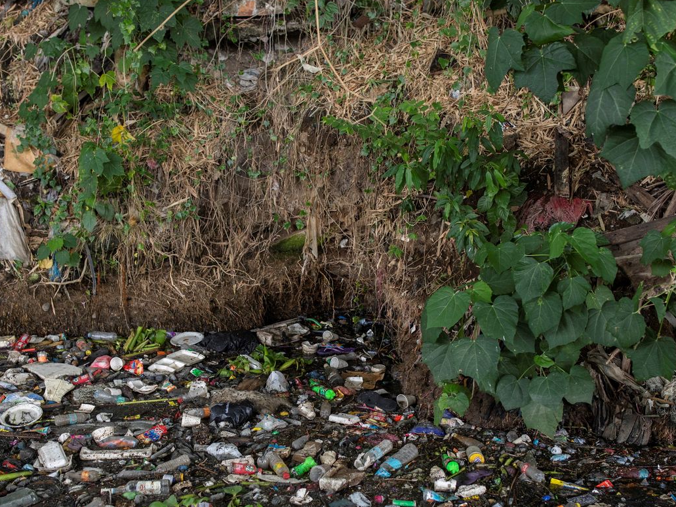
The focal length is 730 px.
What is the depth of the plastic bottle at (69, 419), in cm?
337.1
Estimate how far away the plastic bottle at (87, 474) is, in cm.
291.8
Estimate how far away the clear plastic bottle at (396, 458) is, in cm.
299.6
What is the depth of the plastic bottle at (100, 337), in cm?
421.5
